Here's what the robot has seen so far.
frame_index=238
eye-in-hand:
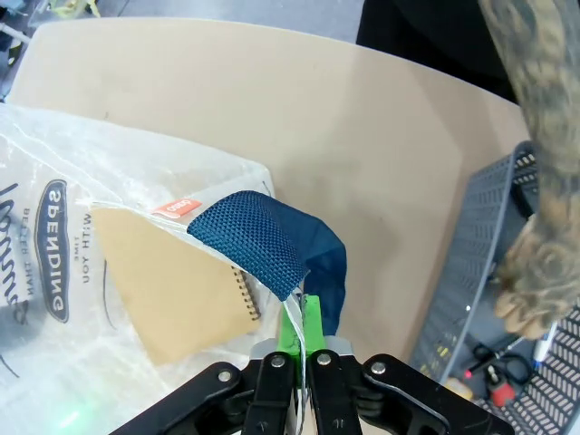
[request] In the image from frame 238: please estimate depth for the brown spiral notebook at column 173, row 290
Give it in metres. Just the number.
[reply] 0.355
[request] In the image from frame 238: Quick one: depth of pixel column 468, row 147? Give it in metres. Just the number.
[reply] 0.345
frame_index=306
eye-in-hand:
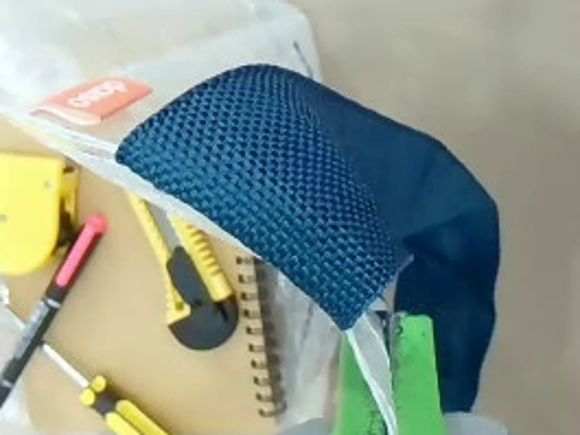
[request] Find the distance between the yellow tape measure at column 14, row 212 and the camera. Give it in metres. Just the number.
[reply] 0.364
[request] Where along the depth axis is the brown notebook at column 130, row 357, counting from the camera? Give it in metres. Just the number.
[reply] 0.375
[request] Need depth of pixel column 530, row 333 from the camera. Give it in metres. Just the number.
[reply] 0.354
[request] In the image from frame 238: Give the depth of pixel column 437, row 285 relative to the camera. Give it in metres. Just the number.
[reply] 0.344
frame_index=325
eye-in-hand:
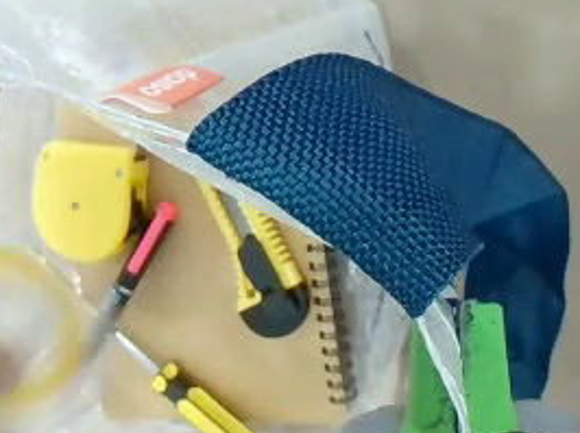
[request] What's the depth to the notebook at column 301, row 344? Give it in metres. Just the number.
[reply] 0.364
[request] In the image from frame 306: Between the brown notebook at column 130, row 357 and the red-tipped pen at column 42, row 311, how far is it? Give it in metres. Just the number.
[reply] 0.048
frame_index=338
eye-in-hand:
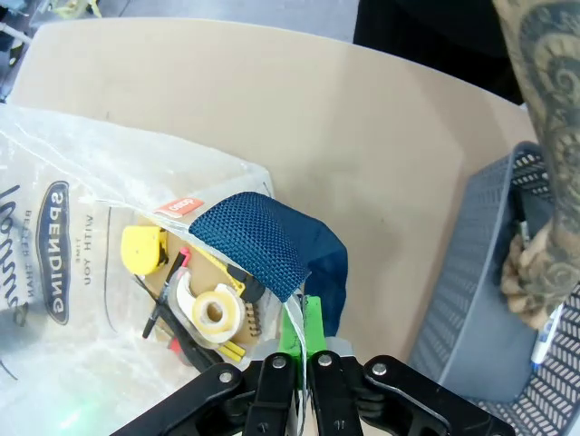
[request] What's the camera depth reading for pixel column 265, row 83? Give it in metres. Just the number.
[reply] 0.367
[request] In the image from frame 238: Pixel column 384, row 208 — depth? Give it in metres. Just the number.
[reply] 0.359
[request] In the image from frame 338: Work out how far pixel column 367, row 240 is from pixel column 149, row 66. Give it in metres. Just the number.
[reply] 0.359
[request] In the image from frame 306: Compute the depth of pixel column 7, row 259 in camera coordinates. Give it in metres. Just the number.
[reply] 0.366
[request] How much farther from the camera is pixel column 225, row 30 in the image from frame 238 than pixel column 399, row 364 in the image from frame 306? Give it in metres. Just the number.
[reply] 0.244
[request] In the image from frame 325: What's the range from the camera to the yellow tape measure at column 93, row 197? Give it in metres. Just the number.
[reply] 0.368
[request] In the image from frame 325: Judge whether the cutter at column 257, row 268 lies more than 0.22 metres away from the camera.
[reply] yes
